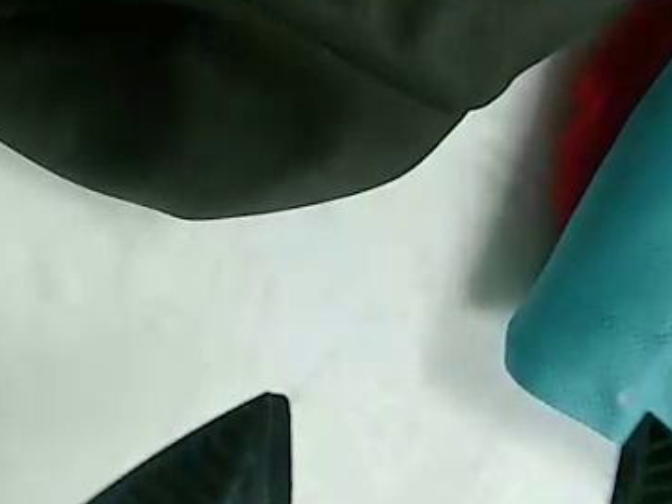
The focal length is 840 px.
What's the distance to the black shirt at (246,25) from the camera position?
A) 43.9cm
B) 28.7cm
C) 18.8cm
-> C
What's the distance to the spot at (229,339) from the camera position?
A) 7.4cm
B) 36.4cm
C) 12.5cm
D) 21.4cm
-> D
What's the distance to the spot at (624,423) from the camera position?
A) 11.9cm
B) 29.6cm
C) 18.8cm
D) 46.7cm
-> C
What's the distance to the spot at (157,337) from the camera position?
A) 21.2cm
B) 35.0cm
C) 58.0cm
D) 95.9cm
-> A
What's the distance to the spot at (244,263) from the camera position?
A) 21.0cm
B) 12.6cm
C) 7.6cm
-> A
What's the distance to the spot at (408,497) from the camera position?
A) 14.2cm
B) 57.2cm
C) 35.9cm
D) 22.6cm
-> D
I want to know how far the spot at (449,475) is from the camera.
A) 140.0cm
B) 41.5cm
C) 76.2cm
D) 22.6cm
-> D
